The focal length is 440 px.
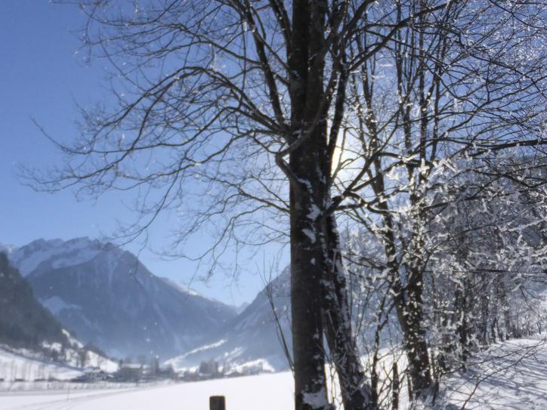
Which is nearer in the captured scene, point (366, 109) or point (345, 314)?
point (345, 314)

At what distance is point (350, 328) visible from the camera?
15.4ft

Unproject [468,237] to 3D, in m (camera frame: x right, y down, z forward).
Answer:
(2.62, 0.45, 6.05)

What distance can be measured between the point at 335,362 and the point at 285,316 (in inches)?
41.2

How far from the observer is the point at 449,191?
5.89m

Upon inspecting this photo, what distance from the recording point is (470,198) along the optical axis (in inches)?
205

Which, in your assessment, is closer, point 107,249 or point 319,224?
point 319,224

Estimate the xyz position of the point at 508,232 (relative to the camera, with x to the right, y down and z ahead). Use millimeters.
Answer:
(3131, 383, 6019)

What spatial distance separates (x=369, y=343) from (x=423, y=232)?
1.34m

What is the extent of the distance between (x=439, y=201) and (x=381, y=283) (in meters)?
2.00

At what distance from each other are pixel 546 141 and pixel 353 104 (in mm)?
2387

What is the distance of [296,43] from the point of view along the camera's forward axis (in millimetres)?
5384

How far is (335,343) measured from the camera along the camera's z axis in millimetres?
4561

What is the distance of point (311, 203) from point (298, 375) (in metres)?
1.80

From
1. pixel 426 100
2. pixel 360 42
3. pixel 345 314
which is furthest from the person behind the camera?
pixel 360 42

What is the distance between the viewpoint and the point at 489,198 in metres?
5.42

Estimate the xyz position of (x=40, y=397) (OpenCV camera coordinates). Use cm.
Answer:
(-3725, 3079, 6800)

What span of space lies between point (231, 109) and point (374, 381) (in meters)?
3.51

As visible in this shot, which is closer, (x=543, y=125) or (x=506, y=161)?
(x=543, y=125)

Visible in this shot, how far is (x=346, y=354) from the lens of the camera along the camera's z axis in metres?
4.47

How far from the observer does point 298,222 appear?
4790 millimetres

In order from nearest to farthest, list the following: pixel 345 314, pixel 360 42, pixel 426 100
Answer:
pixel 345 314 → pixel 426 100 → pixel 360 42

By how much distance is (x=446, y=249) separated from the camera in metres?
5.58
